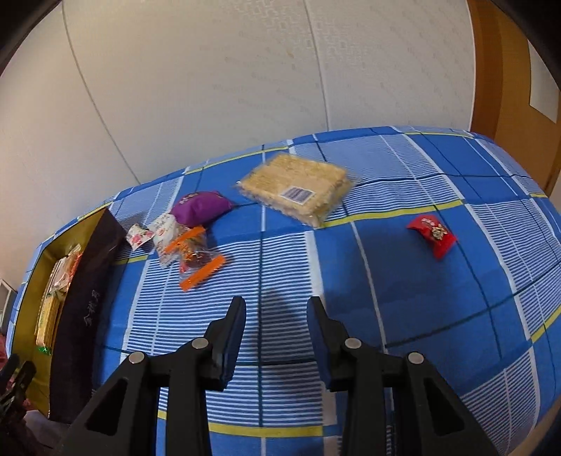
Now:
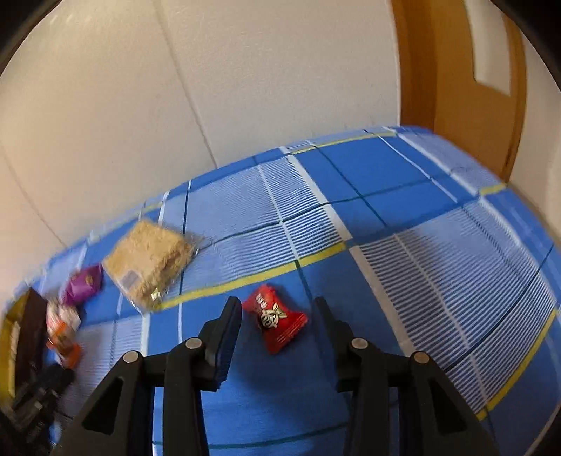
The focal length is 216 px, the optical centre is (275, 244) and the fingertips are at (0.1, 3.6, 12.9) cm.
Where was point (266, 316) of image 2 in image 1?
[436, 230]
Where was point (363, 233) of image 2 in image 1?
[470, 197]
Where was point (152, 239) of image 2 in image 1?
[309, 168]
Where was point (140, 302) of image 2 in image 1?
[310, 216]
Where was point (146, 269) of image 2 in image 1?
[315, 189]
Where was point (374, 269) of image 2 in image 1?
[481, 220]
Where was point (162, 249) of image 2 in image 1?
[329, 176]
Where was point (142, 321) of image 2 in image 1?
[305, 236]
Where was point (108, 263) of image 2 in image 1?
[248, 183]
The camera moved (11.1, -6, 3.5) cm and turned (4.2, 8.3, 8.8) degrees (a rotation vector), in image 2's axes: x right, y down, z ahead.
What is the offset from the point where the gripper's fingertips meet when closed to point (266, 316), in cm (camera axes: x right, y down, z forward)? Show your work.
In image 1: (436, 230)
Lens distortion: too large to triangulate
Depth: about 12.2 cm
Right of the camera = (x - centre x) * depth / focal length = (266 - 275) * 12.2 / 216 = -0.5 cm
Down from the camera = (y - centre y) * depth / focal length = (316 - 244) * 12.2 / 216 = 4.1 cm
From the fingertips = (right, down, depth) - fingertips = (-0.5, 4.1, 12.2) - (0.1, 3.6, 12.9) = (-0.6, 0.5, -0.7) cm
Is that point where the fingertips would close? yes
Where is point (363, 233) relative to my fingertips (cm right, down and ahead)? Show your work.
In image 1: (470, 197)
Lens distortion: too large to triangulate
Depth: about 16.1 cm
Right of the camera: about 7.0 cm
Down from the camera: about -0.9 cm
From the fingertips = (right, down, depth) - fingertips = (7.0, -0.9, 16.1) - (0.1, 3.6, 12.9) = (6.9, -4.5, 3.2) cm
Is that point where the fingertips would close? no
